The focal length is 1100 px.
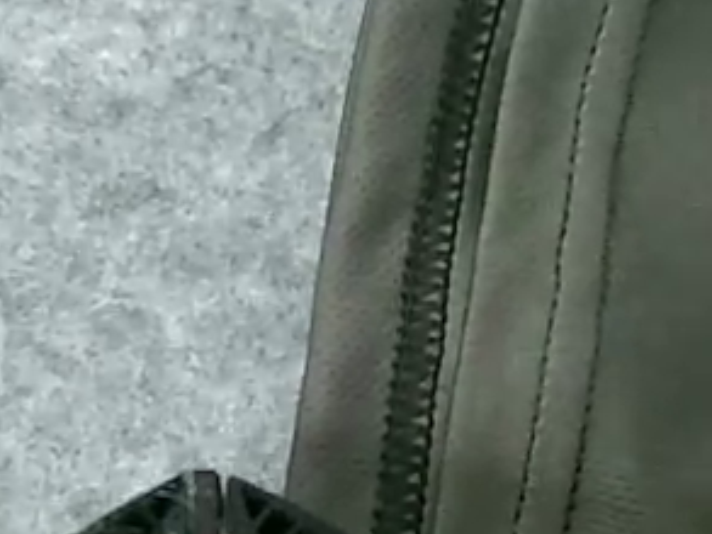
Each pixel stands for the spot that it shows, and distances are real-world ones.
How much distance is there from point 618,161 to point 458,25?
0.093 feet

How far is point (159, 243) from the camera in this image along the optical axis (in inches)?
6.19

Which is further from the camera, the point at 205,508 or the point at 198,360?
the point at 198,360

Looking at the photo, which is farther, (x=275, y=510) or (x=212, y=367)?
(x=212, y=367)

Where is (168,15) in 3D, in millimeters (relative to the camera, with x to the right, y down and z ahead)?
(-28, -37, 163)

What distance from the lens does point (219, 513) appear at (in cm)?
12.1

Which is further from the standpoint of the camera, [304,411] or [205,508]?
[304,411]

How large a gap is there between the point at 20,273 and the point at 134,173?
2.2cm

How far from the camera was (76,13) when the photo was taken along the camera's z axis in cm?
16.3

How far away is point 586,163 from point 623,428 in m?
0.04

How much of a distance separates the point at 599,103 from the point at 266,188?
0.05 metres

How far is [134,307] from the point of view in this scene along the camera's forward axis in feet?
0.51

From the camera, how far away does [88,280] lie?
0.512ft

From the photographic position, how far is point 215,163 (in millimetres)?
159

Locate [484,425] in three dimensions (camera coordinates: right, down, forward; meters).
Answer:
(0.017, 0.021, 0.146)

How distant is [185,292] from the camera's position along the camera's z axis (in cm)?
15.6

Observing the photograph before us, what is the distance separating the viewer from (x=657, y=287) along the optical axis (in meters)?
0.15

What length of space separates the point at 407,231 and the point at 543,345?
2.4 cm

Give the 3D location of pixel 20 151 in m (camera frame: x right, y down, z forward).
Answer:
(-0.049, -0.017, 0.159)

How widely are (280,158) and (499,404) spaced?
47 millimetres

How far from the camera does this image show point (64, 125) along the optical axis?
0.16 m
